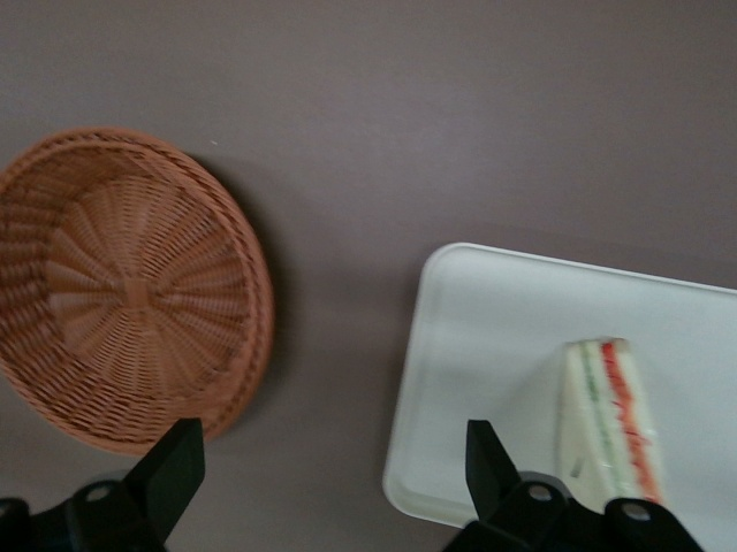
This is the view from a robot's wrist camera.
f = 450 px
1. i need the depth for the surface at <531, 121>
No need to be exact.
362 millimetres
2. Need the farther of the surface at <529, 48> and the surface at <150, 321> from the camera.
The surface at <150, 321>
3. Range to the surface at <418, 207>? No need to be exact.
387 millimetres
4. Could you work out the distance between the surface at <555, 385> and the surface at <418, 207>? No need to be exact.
199 millimetres
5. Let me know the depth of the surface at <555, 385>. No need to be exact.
395 millimetres
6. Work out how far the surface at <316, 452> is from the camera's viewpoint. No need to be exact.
442 millimetres
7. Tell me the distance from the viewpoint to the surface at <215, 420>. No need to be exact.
392 millimetres
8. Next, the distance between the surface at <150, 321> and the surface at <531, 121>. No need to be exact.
391 millimetres
